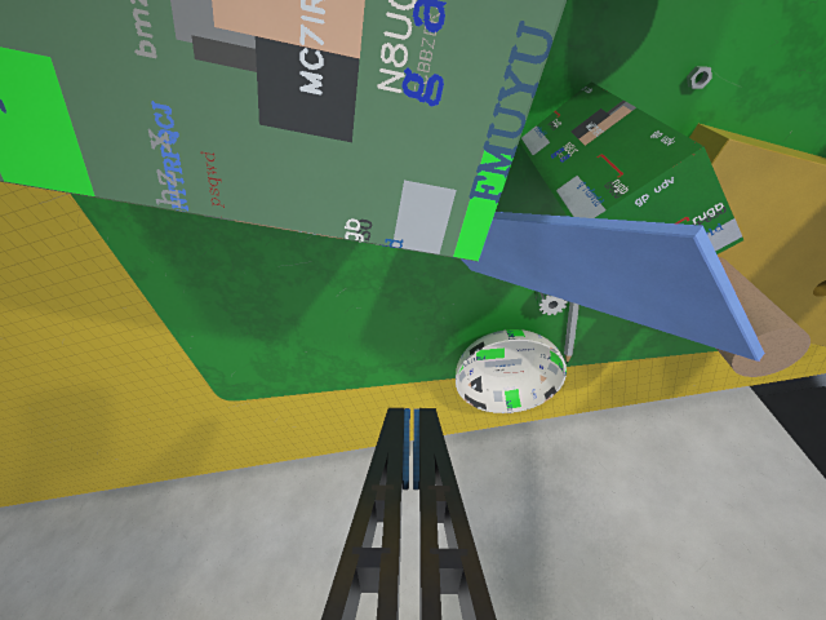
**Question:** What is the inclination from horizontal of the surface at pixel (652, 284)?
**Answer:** About 57 deg.

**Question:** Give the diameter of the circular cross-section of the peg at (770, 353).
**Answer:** About 0.036 m.

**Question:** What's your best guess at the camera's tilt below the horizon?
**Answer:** About 51 deg.

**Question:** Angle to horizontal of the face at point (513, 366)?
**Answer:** About 0 deg.

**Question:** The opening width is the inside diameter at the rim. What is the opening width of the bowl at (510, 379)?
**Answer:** About 0.087 m.

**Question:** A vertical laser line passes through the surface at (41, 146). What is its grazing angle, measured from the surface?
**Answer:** About 90 deg.

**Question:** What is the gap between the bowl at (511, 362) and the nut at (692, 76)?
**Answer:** About 0.178 m.

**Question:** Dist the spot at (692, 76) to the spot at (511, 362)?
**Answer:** About 0.230 m.

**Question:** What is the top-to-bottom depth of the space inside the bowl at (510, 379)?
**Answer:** About 0.026 m.

